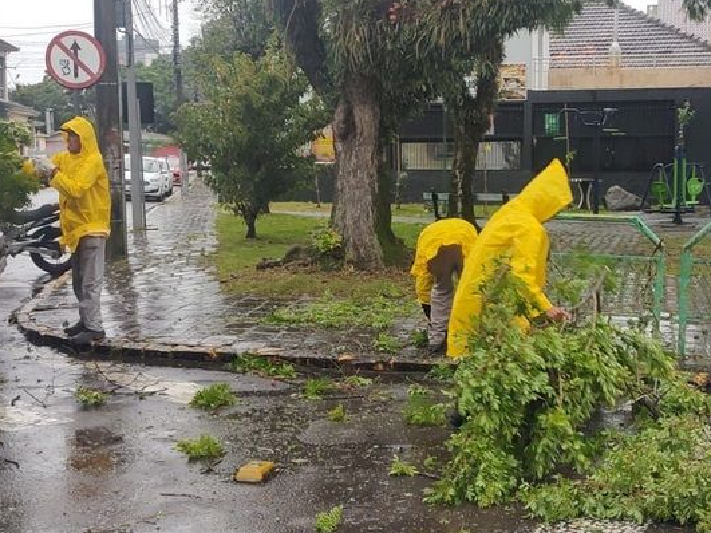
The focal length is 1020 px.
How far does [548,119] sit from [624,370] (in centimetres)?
2171

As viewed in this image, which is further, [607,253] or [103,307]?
[103,307]

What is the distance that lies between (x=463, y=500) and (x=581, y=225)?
13.7ft

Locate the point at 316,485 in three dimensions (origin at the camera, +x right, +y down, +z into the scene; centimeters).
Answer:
(-20, 114, 529)

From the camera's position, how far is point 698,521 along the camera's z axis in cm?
460

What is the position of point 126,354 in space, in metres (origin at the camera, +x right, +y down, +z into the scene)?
(-1.95, 0.75, 8.64)

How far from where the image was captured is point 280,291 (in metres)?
11.4

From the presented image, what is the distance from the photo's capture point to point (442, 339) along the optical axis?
8.11m

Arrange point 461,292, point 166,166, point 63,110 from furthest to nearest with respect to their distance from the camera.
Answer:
point 63,110 → point 166,166 → point 461,292

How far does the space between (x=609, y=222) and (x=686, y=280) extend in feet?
2.91

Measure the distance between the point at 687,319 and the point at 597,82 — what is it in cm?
1960

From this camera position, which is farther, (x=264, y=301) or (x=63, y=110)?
(x=63, y=110)

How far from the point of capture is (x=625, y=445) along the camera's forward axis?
5275mm

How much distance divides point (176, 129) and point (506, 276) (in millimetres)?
14035

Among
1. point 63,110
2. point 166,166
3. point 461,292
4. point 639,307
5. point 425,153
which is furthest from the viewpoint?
point 63,110

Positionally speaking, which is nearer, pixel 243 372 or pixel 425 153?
pixel 243 372

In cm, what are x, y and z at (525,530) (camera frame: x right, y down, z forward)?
(78, 121, 466)

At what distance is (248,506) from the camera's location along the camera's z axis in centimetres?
496

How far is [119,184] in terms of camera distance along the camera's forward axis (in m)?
14.0

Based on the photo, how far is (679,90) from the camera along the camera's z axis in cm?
2603

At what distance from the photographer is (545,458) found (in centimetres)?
513

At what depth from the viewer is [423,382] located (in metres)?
7.61

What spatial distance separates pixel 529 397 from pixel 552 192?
1293mm
